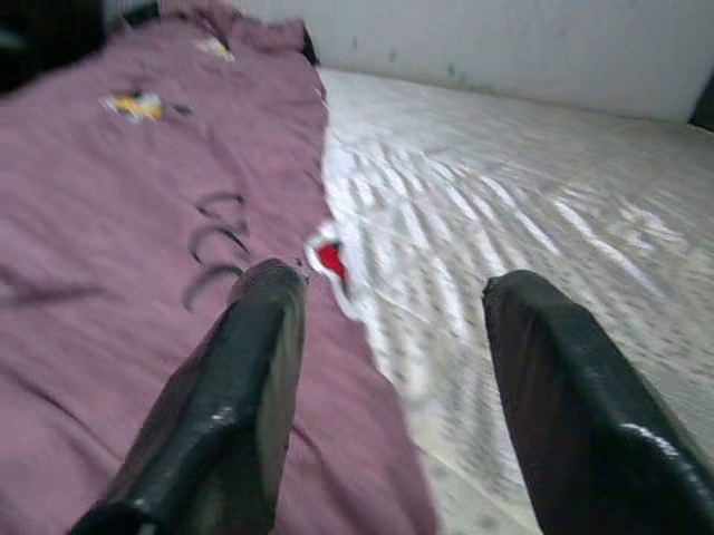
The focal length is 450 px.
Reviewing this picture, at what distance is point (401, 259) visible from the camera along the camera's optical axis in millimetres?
423

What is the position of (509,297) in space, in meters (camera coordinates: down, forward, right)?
(0.007, 0.090, 0.030)

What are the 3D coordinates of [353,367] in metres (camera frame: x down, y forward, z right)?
(0.054, 0.238, -0.002)

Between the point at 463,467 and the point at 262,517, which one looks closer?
the point at 262,517

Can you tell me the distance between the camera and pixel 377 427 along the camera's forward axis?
20.9cm

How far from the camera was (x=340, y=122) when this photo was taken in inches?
32.34

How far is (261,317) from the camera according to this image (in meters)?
0.070

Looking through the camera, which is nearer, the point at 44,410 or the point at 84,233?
the point at 44,410

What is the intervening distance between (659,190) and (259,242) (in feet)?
2.402

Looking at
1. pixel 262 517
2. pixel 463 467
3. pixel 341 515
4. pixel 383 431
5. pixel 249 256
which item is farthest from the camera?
pixel 249 256

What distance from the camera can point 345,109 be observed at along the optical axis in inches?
35.57

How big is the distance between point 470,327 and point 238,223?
19.6 cm

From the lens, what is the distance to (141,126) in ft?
1.817

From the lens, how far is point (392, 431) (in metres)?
0.211

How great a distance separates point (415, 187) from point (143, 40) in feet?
2.495

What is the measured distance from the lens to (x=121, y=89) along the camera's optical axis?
69.0 cm

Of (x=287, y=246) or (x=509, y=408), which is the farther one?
(x=287, y=246)

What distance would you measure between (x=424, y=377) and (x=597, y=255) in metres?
0.303

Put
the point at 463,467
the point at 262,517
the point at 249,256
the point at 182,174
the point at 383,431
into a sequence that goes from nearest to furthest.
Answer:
1. the point at 262,517
2. the point at 383,431
3. the point at 463,467
4. the point at 249,256
5. the point at 182,174

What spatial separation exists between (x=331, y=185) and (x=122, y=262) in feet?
0.995

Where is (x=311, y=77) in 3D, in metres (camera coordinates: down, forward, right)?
(-0.394, 0.962, -0.094)

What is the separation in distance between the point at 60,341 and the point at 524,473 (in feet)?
0.712

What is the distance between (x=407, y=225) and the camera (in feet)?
1.598
